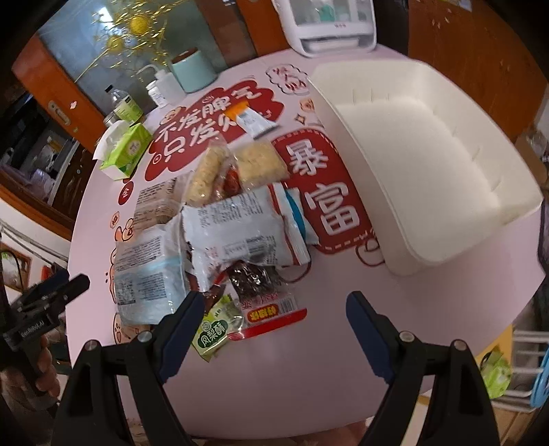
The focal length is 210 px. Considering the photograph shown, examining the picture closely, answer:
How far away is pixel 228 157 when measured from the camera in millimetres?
263

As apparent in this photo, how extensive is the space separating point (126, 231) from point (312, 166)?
1.175 feet

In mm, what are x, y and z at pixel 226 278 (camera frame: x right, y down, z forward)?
(-55, 48, 231)

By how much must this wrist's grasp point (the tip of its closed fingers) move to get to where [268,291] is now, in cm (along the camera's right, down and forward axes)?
(-0.8, 2.0, 8.4)

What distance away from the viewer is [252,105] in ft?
1.243

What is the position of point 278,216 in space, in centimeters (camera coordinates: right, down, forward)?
(0.4, -1.9, 20.5)

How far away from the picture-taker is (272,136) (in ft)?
1.052

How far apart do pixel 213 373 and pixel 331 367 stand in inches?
5.38

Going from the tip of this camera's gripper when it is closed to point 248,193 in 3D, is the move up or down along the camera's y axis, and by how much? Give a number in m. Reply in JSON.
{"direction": "up", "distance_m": 0.080}

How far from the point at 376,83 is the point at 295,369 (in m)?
0.448

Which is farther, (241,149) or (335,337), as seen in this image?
(241,149)

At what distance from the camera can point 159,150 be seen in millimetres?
410

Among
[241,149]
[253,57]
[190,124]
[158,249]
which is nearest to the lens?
[158,249]

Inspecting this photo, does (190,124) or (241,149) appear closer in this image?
(241,149)

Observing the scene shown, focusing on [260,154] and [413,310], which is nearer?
[413,310]

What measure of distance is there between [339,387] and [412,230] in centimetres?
19.1

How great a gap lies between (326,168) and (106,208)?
50.7 centimetres

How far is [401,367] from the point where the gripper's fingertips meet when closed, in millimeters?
88

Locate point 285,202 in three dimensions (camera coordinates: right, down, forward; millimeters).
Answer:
(12, -36, 224)

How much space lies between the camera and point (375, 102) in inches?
11.71

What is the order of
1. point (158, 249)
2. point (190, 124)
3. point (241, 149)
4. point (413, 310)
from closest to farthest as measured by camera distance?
point (413, 310), point (158, 249), point (241, 149), point (190, 124)

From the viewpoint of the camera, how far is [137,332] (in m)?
0.236

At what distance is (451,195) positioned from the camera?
207 mm

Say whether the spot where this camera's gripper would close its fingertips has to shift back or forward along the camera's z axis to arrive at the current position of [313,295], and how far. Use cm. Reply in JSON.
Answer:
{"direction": "forward", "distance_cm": 8.5}

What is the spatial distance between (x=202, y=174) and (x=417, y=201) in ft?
0.915

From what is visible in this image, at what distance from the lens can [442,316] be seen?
0.164 meters

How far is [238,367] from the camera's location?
202 millimetres
